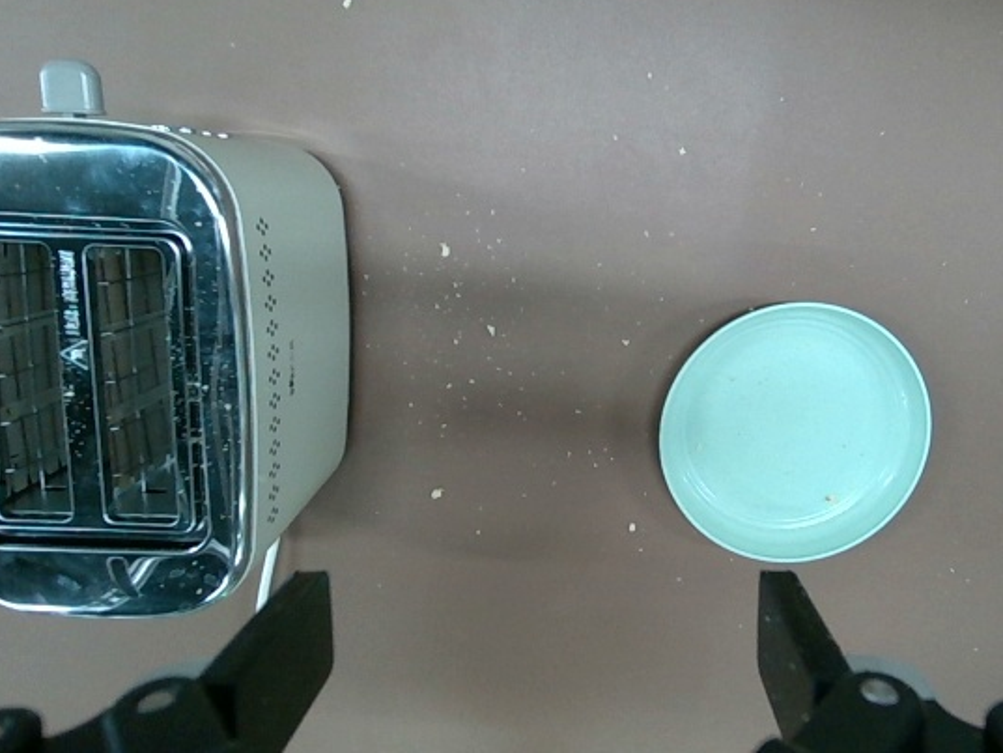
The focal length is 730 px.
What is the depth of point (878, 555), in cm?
56.8
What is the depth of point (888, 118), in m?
0.505
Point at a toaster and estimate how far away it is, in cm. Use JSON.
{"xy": [169, 281], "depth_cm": 33.4}
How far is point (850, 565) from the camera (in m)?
0.569
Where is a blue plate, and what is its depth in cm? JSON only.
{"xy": [796, 417], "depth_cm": 54.0}
